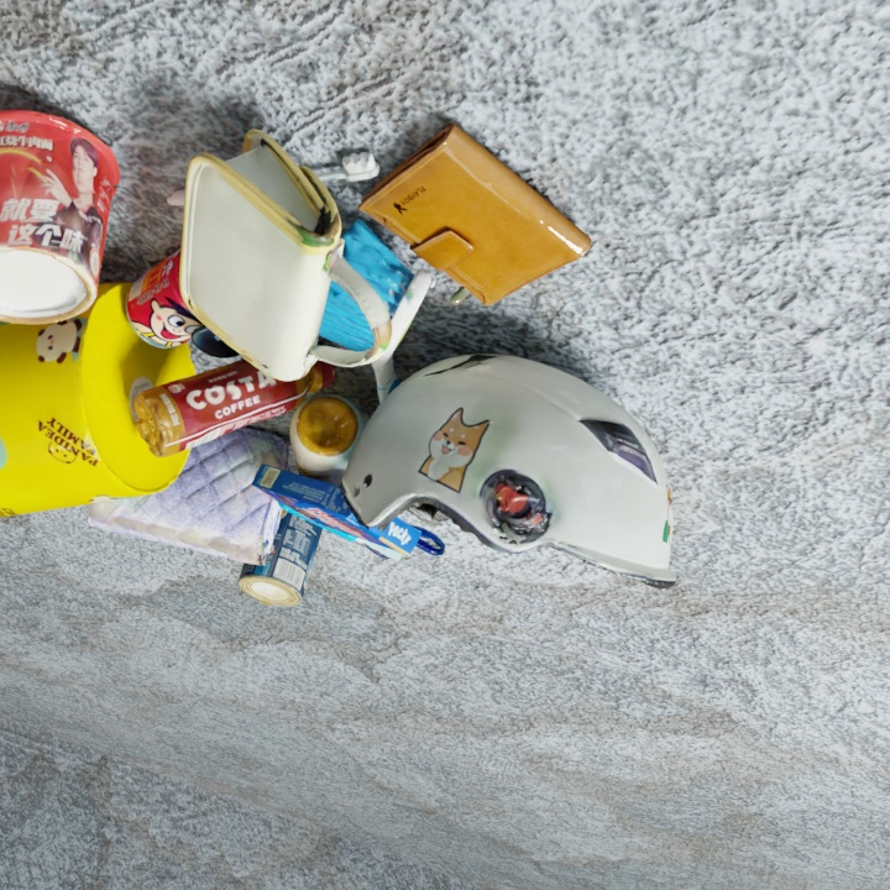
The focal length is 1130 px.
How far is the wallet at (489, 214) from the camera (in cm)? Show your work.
Edges: (403, 161), (542, 276)
True span across the line of sight ≈ 12.7 cm
Apparent span = √((542 - 403)² + (276 - 161)²) = 180 px
Depth = focal length × true span / apparent span = 1130 × 12.7 / 180 = 79.7 cm
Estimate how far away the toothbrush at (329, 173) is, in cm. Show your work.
Edges: (166, 197), (380, 168)
True span across the line of sight ≈ 15.7 cm
Apparent span = √((380 - 166)² + (197 - 168)²) = 216 px
Depth = focal length × true span / apparent span = 1130 × 15.7 / 216 = 82.1 cm
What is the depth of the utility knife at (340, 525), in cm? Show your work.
Edges: (274, 491), (411, 553)
True span across the line of sight ≈ 15.9 cm
Apparent span = √((411 - 274)² + (553 - 491)²) = 150 px
Depth = focal length × true span / apparent span = 1130 × 15.9 / 150 = 119.8 cm
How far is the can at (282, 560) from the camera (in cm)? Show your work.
Edges: (293, 514), (264, 604)
True span across the line of sight ≈ 10.7 cm
Apparent span = √((293 - 264)² + (604 - 514)²) = 95 px
Depth = focal length × true span / apparent span = 1130 × 10.7 / 95 = 127.3 cm
